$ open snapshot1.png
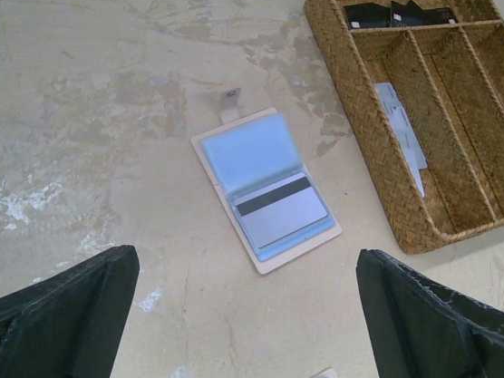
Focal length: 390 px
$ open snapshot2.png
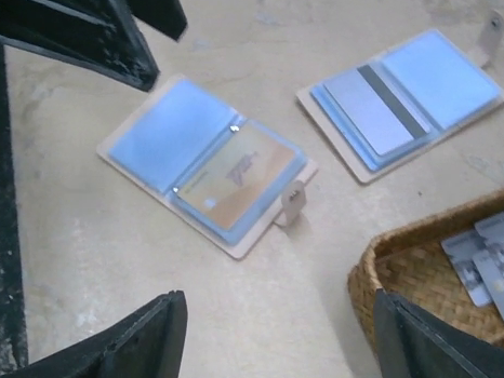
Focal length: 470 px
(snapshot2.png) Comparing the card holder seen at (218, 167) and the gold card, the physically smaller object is the gold card.
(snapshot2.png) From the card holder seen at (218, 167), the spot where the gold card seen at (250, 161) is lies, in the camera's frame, 25 millimeters to the right, 5 millimeters up and 0 millimeters back.
